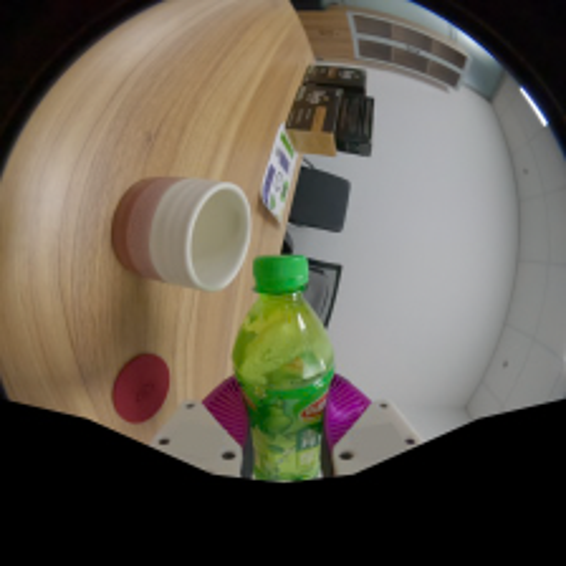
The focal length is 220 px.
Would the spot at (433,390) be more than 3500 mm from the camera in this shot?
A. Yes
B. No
B. No
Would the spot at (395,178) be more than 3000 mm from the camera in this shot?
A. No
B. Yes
A. No
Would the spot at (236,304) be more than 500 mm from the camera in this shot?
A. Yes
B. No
B. No
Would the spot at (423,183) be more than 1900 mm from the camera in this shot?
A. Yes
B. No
B. No
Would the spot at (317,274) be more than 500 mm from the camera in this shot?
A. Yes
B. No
A. Yes
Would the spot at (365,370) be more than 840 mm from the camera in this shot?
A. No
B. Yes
B. Yes
